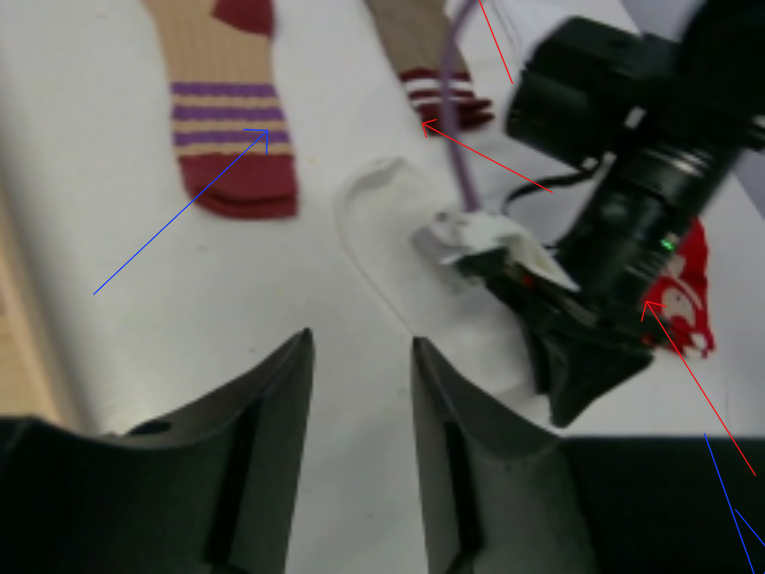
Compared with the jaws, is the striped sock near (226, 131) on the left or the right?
Left

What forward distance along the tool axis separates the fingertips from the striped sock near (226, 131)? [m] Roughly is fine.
0.21 m

